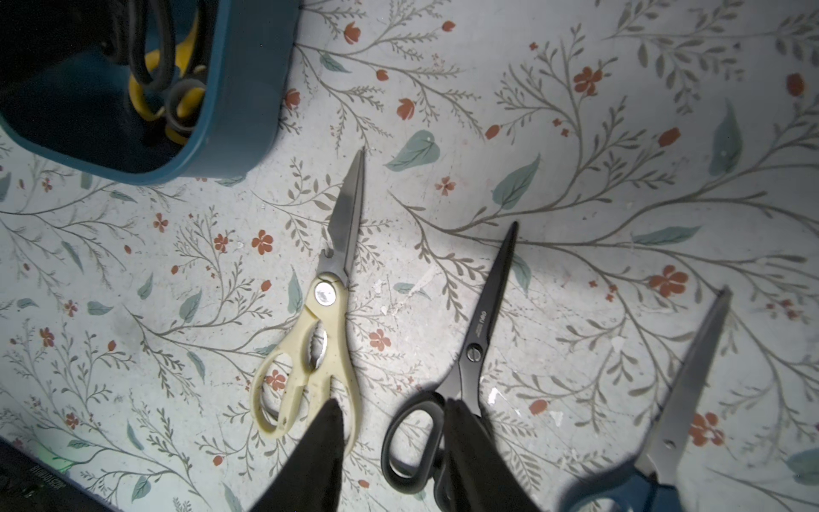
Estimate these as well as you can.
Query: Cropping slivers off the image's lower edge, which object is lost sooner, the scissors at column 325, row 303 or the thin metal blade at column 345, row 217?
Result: the scissors
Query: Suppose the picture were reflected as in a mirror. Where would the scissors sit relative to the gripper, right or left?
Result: right
